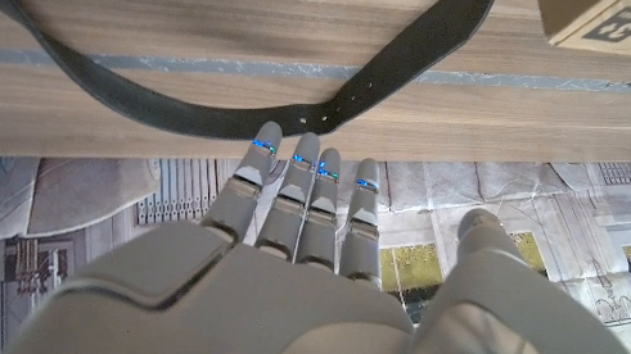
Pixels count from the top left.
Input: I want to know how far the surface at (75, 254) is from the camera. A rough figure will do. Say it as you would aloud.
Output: forty-seven centimetres
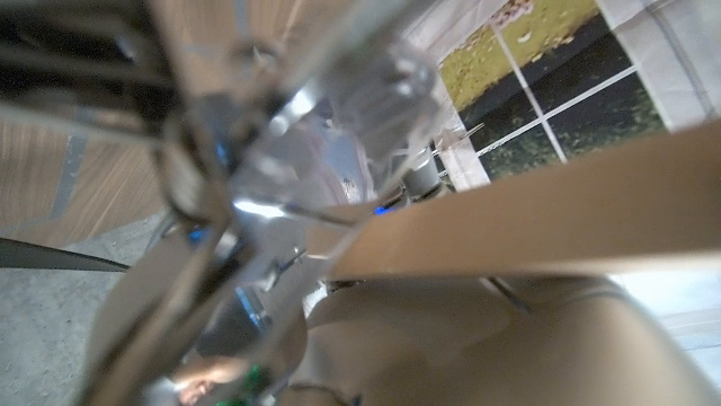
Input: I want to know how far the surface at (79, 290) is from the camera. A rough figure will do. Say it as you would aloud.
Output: sixty centimetres
